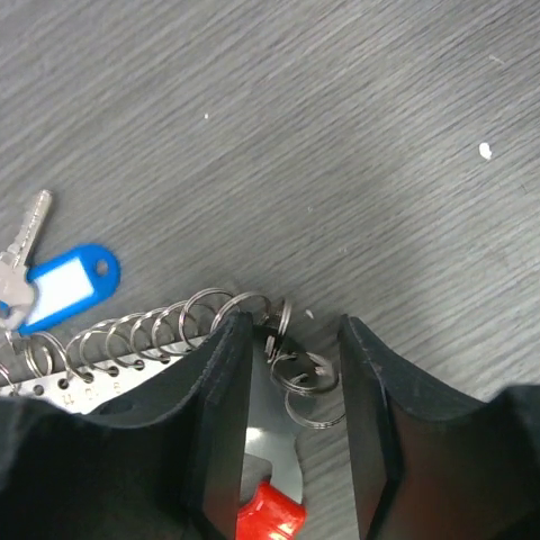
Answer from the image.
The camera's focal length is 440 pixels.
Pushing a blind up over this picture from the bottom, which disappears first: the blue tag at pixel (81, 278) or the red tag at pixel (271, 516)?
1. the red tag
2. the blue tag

1

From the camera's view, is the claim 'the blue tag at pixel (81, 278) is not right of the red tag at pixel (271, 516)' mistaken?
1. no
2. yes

1

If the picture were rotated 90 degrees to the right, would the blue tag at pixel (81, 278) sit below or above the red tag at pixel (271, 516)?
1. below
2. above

2

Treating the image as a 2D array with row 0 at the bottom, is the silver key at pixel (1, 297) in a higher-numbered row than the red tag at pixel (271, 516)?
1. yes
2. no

1

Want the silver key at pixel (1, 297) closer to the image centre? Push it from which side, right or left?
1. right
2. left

2

